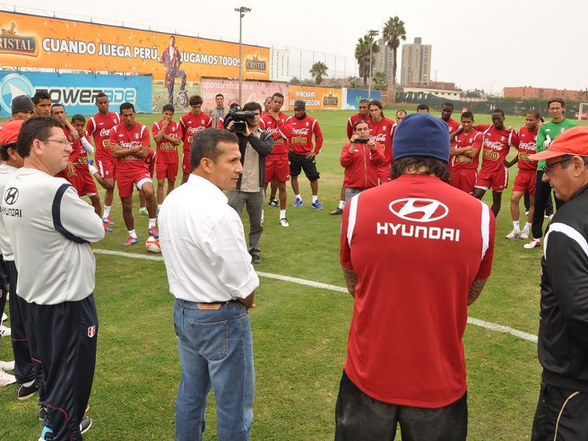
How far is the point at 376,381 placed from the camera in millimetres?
2248

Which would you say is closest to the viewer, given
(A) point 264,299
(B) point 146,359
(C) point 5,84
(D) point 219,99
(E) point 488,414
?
(E) point 488,414

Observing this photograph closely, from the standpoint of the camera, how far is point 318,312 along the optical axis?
5.94m

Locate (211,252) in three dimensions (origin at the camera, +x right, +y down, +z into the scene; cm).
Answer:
(-45, 17, 277)

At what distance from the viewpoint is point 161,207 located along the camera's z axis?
3071mm

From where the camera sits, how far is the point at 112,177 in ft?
33.4

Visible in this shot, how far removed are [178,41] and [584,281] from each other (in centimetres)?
5162

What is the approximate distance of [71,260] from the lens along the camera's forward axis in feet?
11.0

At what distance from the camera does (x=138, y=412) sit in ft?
13.3

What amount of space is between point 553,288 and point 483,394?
2.26m

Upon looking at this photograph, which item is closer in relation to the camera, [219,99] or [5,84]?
[219,99]

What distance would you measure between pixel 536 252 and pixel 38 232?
794cm

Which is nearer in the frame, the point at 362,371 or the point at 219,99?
the point at 362,371

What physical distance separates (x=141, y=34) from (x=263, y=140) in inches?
1695

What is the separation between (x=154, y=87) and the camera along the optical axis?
137 ft

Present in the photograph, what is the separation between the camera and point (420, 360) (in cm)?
217

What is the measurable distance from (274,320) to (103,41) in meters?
43.7

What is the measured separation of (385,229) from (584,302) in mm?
993

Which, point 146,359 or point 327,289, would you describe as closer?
point 146,359

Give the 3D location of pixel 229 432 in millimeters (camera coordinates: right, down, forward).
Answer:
(-376, 1249, 2978)

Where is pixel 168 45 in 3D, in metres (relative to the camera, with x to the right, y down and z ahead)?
(-11.81, -16.58, 47.98)

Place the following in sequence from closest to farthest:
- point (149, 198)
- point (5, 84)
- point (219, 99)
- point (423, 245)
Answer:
1. point (423, 245)
2. point (149, 198)
3. point (219, 99)
4. point (5, 84)

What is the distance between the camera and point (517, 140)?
32.2 ft
